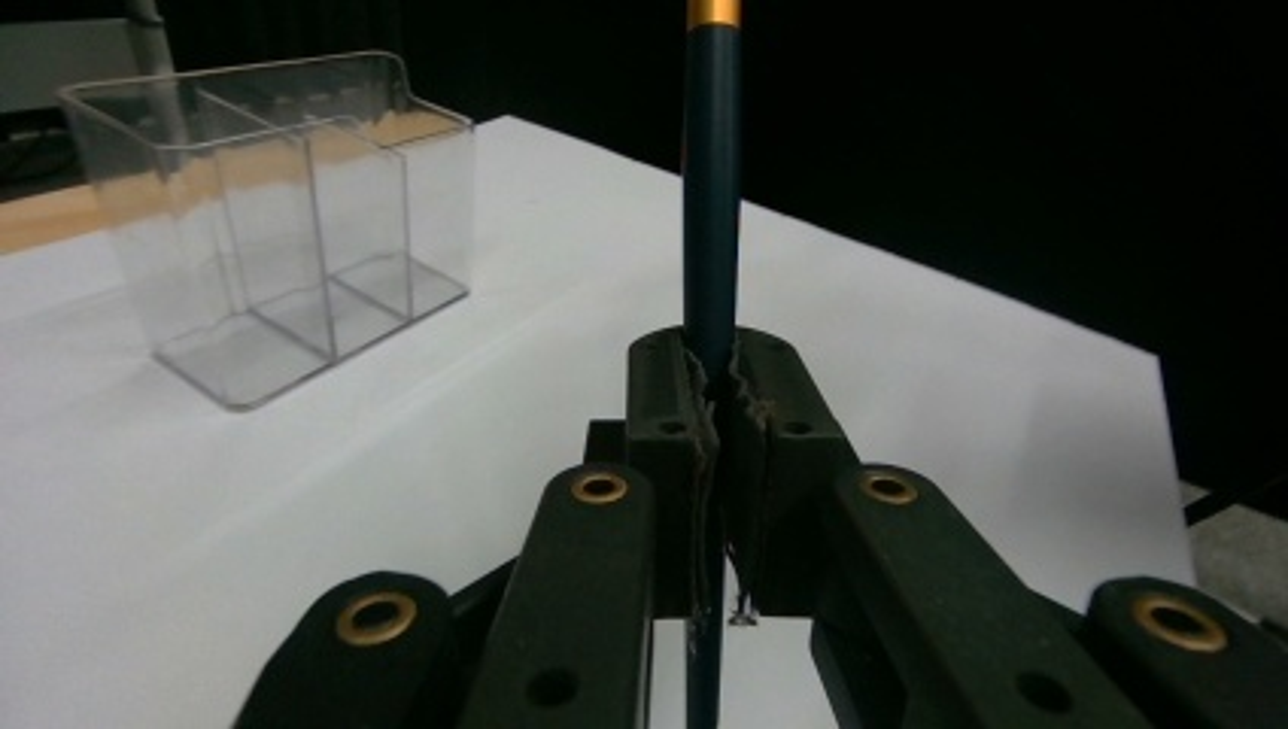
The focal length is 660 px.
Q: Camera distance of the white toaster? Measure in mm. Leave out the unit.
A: no white toaster in this image
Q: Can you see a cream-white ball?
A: no
